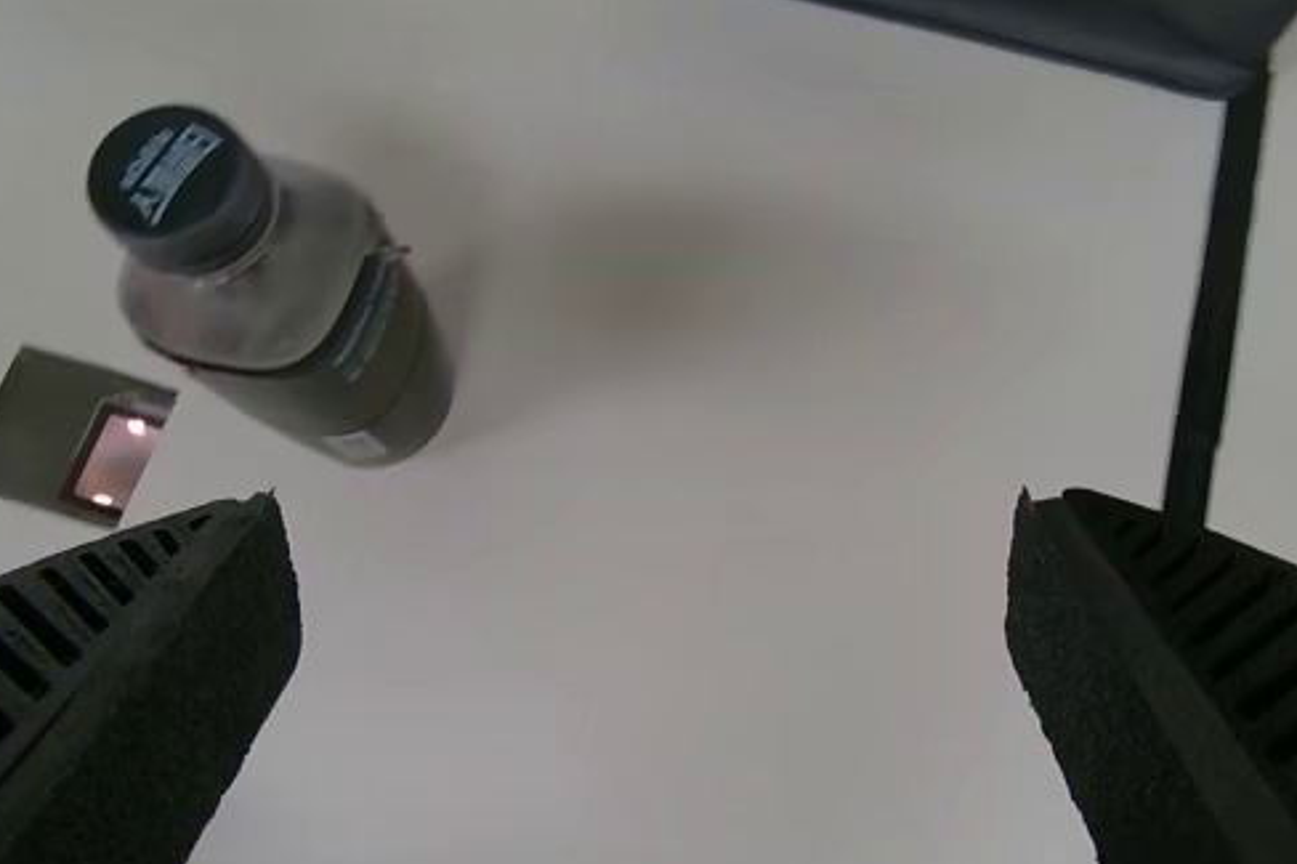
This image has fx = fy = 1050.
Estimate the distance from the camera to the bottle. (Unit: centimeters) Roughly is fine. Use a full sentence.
In this image, the depth of the bottle is roughly 27 centimeters.
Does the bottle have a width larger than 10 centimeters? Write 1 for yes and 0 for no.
0
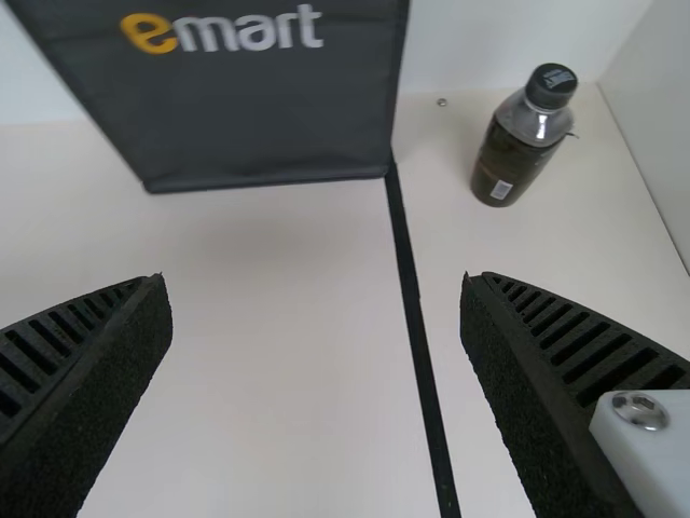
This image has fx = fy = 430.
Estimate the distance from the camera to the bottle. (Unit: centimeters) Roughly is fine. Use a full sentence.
In this image, the depth of the bottle is roughly 38 centimeters.
